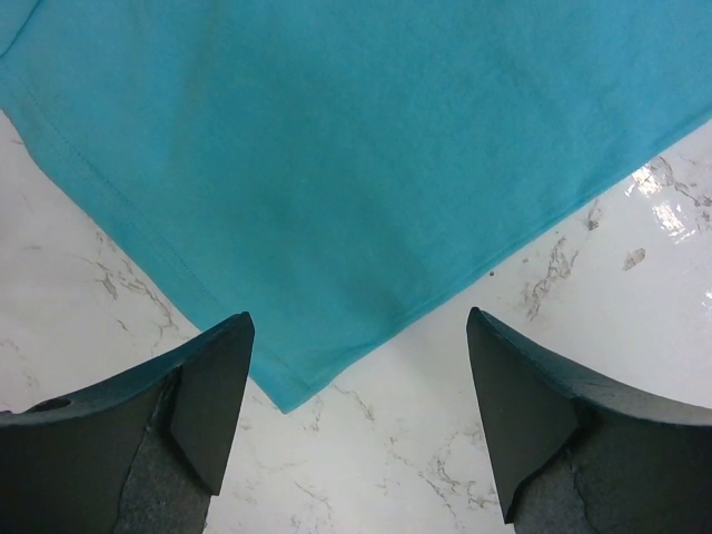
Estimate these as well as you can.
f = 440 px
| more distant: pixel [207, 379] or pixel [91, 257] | Pixel [91, 257] |
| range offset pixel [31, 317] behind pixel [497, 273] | 0.04 m |
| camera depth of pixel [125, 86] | 0.17 m |
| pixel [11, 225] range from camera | 0.21 m |
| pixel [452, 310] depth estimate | 0.20 m |
